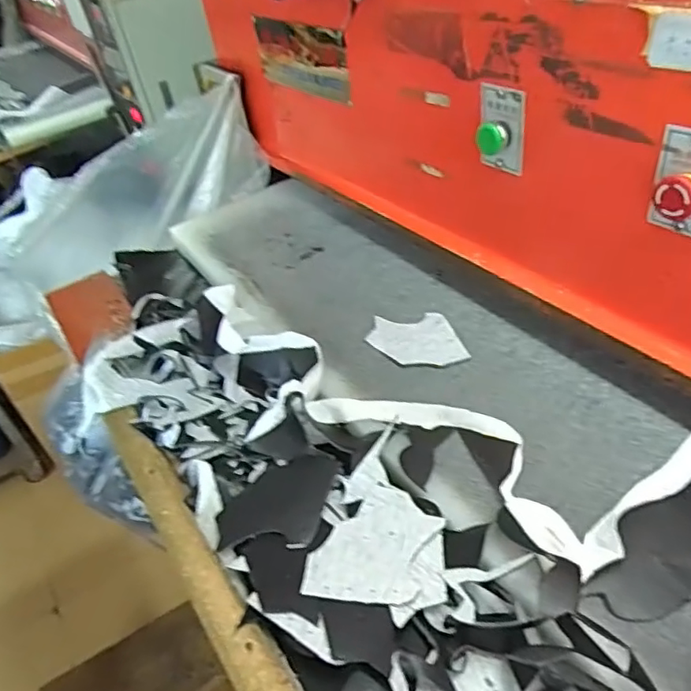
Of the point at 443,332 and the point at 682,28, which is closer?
the point at 682,28

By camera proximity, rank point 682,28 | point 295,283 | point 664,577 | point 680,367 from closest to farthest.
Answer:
point 682,28 → point 664,577 → point 680,367 → point 295,283

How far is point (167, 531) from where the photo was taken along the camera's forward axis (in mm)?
559

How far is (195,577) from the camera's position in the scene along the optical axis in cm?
51.7

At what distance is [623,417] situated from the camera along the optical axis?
607mm

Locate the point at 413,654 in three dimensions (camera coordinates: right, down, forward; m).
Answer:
(0.054, 0.247, 0.463)

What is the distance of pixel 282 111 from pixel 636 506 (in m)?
0.906

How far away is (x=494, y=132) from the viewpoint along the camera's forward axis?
2.017ft

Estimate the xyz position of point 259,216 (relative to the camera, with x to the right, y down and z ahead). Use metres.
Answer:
(-0.159, -0.240, 1.068)

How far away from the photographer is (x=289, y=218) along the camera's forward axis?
3.415 feet

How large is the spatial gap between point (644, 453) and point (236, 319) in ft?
1.672

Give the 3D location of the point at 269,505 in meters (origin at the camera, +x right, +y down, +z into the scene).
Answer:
(-0.079, 0.165, 0.598)

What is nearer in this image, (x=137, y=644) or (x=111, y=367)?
(x=111, y=367)

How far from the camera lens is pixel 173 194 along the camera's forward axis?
116.7 centimetres

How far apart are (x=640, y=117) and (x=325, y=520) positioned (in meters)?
0.467

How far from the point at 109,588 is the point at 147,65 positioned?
1.441 meters

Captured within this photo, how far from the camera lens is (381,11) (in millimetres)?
689

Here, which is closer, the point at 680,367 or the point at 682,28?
the point at 682,28

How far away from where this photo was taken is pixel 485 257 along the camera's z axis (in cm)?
74.2

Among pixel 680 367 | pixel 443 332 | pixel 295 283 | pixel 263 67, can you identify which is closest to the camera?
pixel 680 367

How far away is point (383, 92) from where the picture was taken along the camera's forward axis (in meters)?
0.773

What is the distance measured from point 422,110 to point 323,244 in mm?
304

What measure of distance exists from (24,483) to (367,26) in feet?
6.264
